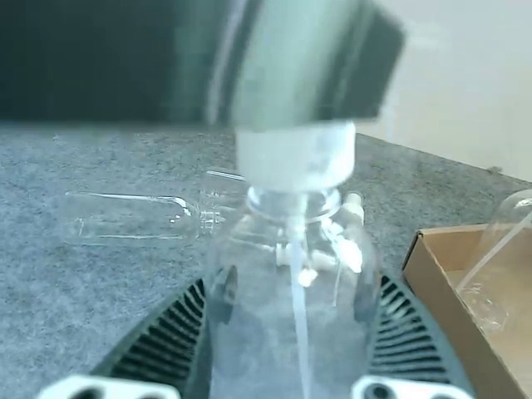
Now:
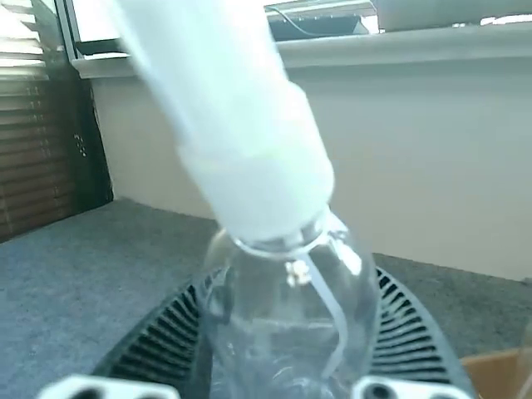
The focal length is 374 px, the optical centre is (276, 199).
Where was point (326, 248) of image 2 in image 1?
moved
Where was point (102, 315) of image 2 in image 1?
[36, 164]
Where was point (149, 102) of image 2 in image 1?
out of view
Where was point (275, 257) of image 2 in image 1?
moved
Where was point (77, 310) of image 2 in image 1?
[6, 156]
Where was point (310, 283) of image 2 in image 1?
moved
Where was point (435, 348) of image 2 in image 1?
on the gripper
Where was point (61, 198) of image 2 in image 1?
out of view
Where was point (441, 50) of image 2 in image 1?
out of view
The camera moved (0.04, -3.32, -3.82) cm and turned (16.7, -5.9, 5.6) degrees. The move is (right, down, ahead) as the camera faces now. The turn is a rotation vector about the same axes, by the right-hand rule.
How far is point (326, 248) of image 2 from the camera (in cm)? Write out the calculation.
Same point in image 1: it moved, so can't triangulate
Depth by eye ~ 8.8 cm
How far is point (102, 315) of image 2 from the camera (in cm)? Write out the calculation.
Same point in image 1: (36, 164)
Lens distortion: small
Without the rotation = (36, 164) rotated by (-16.7, 5.9, -5.6) degrees = (85, 294)
Parallax in y = 294 - 315 = -21 px
Pixels from centre = 294 - 199 = 95 px
Depth = (focal length * move down - pixels from centre * move ahead) / parallax = (374 * (-3.32) - 95 * (-3.82)) / (-21) = (-1241.68 - (-362.9)) / (-21) = -878.78 / (-21) = 41.8 cm
